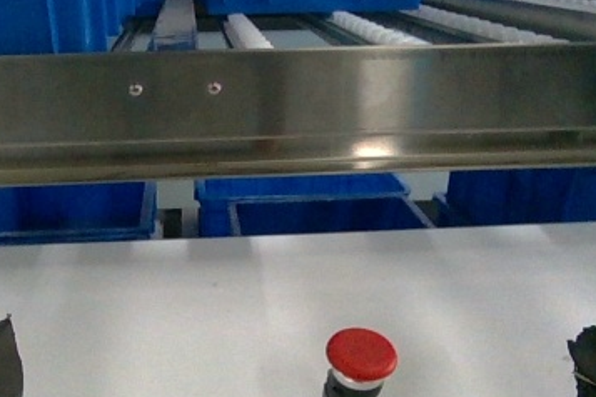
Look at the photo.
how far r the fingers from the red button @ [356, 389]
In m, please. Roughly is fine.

0.27

